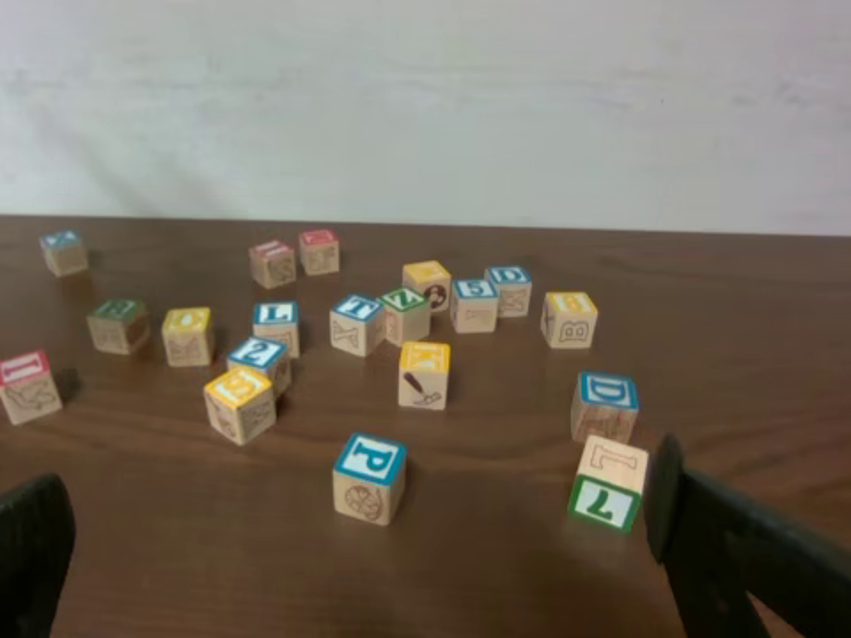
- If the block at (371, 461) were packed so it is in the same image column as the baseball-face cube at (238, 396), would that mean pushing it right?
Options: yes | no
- no
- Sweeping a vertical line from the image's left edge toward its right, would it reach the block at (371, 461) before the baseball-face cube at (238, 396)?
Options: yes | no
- no
